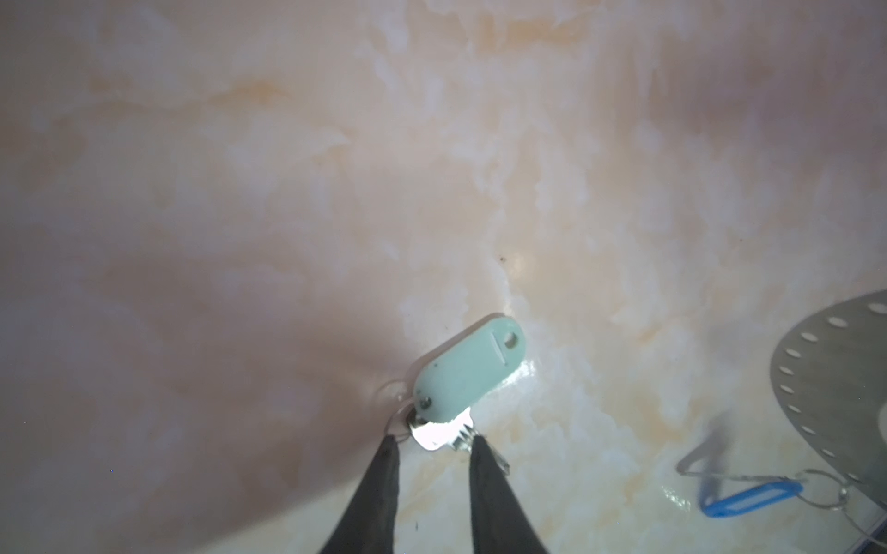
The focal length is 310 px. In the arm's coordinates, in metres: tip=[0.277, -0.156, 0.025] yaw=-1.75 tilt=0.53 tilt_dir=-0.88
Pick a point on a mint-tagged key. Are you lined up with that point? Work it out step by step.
Mint-tagged key: at (463, 376)
Going straight down, the gripper lands at: (416, 422)
Gap right in the picture ~ 0.018 m
Gap up in the picture ~ 0.013 m
Picture right, in the arm's axes = (cos(yaw), sin(yaw)) = (cos(-1.75), sin(-1.75)) = (-0.178, -0.984)
Picture up, in the arm's axes = (-sin(yaw), cos(yaw)) = (0.984, -0.178)
Move = gap right * picture right + gap up * picture up = 0.018 * (-0.178, -0.984) + 0.013 * (0.984, -0.178) = (0.010, -0.020) m
New position = tip + move = (0.277, -0.156) + (0.010, -0.020) = (0.287, -0.176) m
Length of the move = sqrt(0.010**2 + (-0.020)**2) = 0.022 m
Lined up (within 0.02 m)? 0.022 >= 0.02, so no
